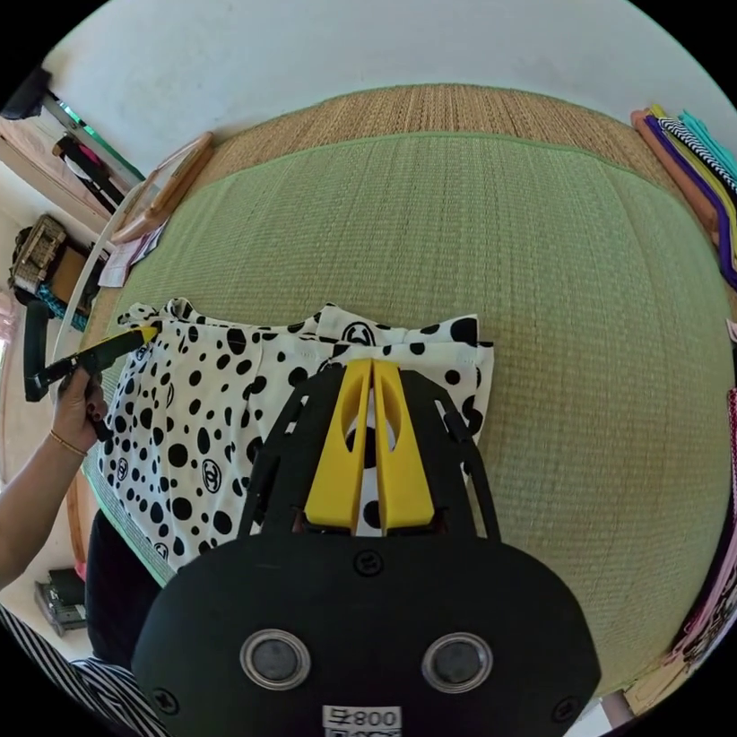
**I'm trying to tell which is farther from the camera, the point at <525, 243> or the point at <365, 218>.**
point at <365, 218>

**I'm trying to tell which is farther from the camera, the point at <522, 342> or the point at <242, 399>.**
point at <242, 399>

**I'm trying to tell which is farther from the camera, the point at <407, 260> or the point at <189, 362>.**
point at <189, 362>

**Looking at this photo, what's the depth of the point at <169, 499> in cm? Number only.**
24.5

